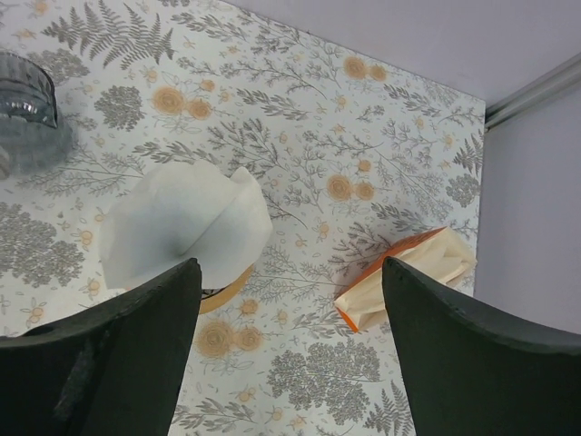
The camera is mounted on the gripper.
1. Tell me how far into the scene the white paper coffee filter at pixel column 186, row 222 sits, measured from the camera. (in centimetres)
28.5 centimetres or so.
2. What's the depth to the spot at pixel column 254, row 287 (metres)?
Estimated at 0.458 metres.
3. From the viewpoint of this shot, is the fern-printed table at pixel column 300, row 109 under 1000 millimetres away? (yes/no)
Yes
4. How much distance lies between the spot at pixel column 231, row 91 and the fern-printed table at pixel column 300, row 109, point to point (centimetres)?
10.1 centimetres
